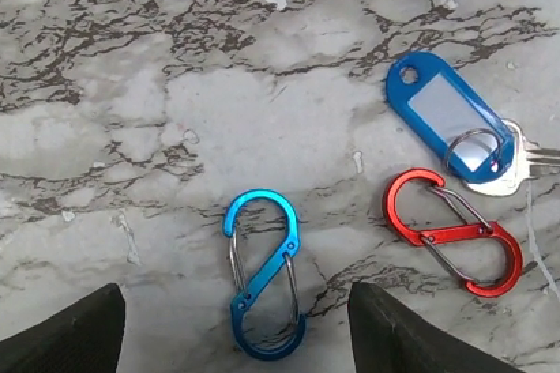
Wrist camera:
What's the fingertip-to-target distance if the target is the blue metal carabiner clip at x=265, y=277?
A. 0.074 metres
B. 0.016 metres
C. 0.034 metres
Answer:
B.
